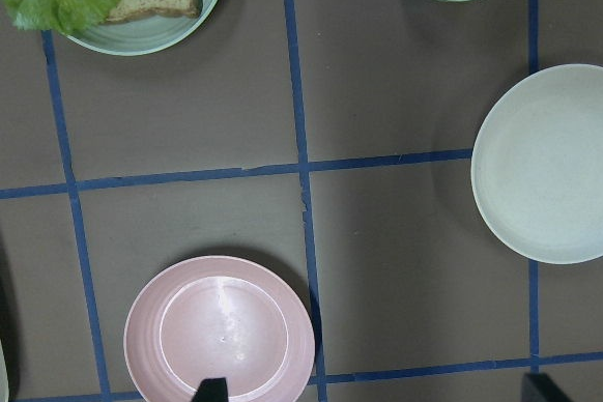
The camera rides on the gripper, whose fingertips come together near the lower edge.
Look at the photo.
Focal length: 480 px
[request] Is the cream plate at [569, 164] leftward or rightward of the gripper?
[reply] Right.
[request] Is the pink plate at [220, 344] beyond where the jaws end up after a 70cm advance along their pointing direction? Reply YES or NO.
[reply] NO.
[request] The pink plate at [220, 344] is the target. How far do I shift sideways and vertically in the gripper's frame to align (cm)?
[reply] 14.0cm to the left, 12.7cm down.
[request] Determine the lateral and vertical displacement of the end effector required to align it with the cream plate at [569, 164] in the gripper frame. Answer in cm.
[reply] 23.4cm to the right, 7.3cm up.
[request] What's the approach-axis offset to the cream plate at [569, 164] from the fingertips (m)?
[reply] 0.352m.
